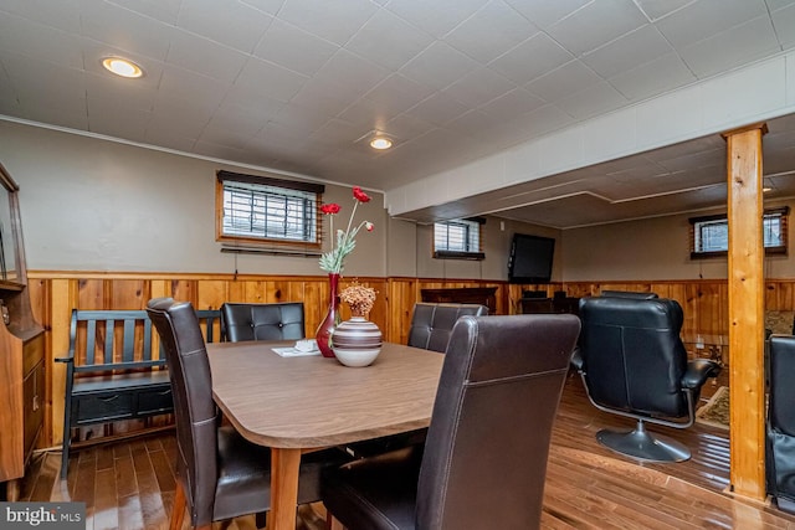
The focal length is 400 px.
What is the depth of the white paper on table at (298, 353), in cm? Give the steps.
Opposite edges: (273, 352), (320, 352)
Actual size ≈ 23.8 cm
Size in pixels = 320 - 273 = 47 px
Distance = focal length × actual size / size in pixels = 400 × 23.8 / 47 = 202.6 cm
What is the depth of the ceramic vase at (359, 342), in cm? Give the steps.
Opposite edges: (330, 342), (382, 342)
Actual size ≈ 21.4 cm
Size in pixels = 382 - 330 = 52 px
Distance = focal length × actual size / size in pixels = 400 × 21.4 / 52 = 164.6 cm
